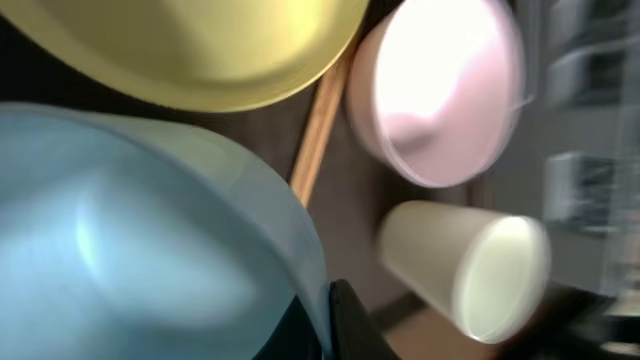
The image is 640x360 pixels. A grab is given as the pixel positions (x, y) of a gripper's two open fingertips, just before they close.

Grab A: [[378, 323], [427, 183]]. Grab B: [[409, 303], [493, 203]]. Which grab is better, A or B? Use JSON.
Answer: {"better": "B", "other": "slips"}

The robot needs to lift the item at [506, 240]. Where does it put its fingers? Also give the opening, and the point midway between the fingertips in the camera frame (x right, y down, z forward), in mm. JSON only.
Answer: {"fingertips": [[432, 323], [489, 197]], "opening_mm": 90, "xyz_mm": [90, 52, 211]}

